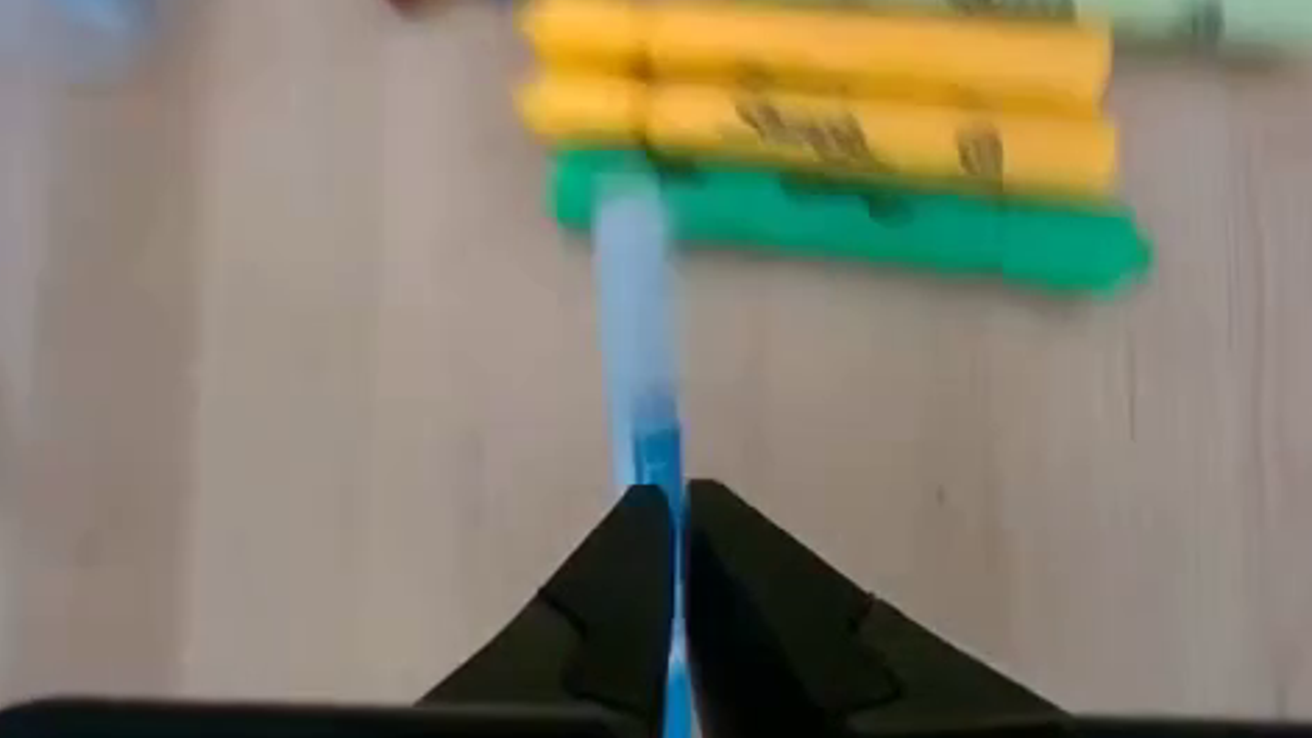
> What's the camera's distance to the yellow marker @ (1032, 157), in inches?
~7.2 inches
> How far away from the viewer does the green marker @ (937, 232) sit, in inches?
~7.4 inches
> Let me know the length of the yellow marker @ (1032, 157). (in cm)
~12.4 centimetres
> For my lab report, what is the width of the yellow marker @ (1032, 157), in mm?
~16 millimetres
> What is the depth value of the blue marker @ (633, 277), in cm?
~21.1 centimetres
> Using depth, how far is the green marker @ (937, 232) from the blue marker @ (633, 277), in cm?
~6.6 centimetres
